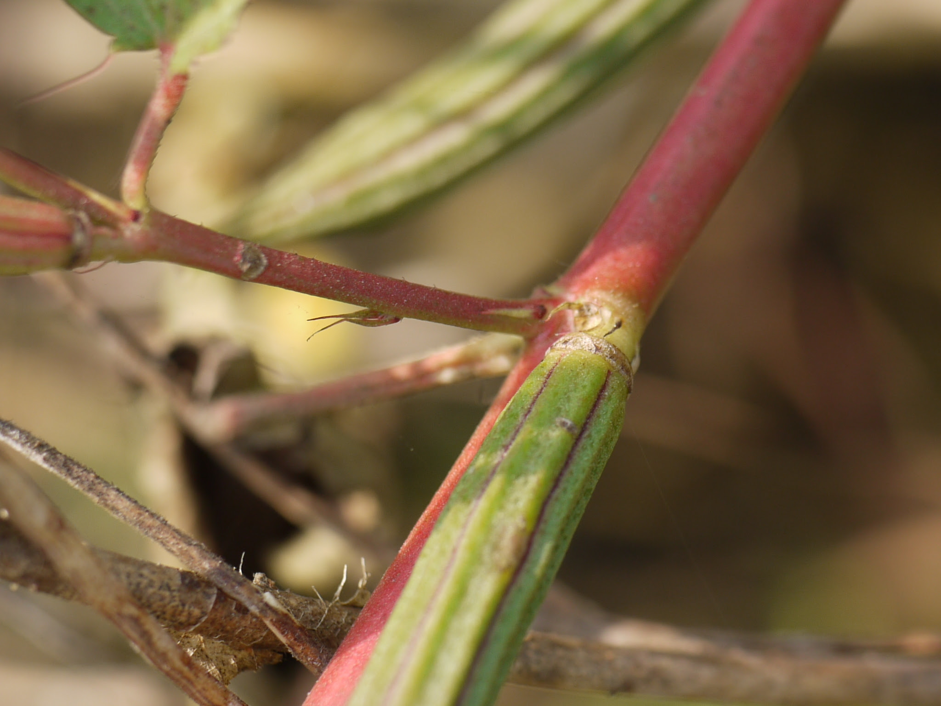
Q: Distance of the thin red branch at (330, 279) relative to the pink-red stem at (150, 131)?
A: Roughly 12 mm in a straight line.
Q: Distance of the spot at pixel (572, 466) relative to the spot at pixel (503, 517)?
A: Roughly 5 mm in a straight line.
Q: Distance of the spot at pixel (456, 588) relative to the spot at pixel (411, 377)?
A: Roughly 23 mm in a straight line.
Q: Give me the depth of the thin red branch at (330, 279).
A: About 65 mm.
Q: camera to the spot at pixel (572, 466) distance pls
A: Looks like 65 mm.
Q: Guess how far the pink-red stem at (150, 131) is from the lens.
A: The depth is 65 mm.
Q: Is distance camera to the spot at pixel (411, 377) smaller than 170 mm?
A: yes
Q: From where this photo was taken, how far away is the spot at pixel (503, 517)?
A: 64 mm from the camera.
